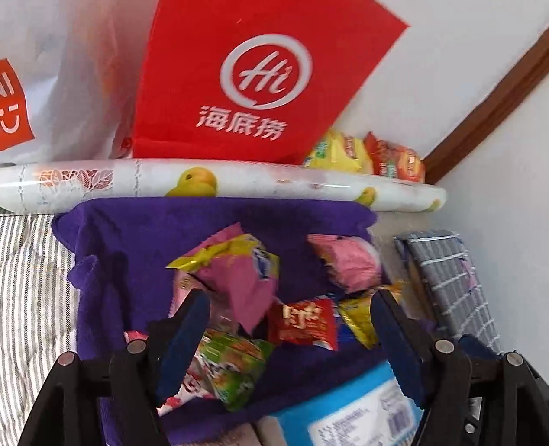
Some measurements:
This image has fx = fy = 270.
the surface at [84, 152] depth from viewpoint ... 21.1 centimeters.
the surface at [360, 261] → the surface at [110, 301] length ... 24.9 centimeters.
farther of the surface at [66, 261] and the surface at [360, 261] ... The surface at [360, 261].
